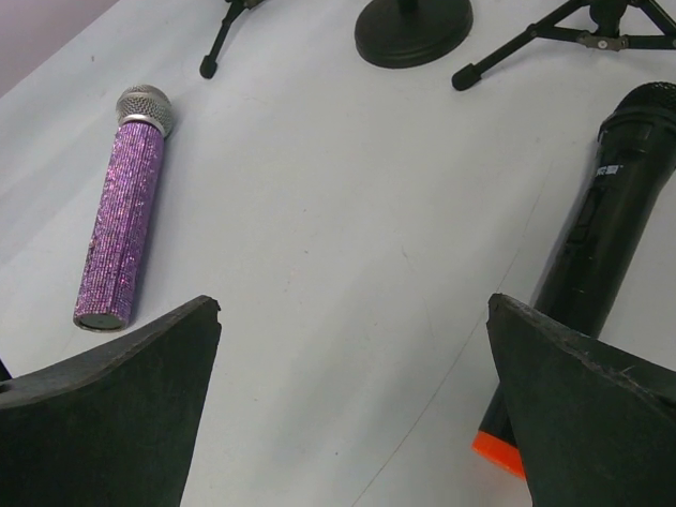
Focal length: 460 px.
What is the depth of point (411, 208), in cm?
33.0
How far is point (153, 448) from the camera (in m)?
0.101
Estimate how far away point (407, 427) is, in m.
0.256
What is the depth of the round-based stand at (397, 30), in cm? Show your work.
Real size ~ 10.6 cm
Endpoints: (356, 30), (469, 30)
Size in pixels = 469 - 356 = 113 px
Depth = focal length * real size / size in pixels = 460 * 10.6 / 113 = 43.2 cm
